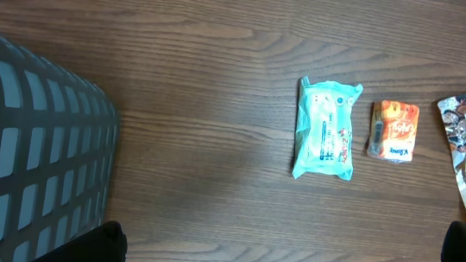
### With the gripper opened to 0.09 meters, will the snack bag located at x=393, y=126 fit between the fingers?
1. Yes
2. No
1

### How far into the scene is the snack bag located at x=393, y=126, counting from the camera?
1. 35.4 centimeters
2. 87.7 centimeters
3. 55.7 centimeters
1

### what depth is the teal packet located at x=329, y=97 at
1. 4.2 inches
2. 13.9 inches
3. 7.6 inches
2

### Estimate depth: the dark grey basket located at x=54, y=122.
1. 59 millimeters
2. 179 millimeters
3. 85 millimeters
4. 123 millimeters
2

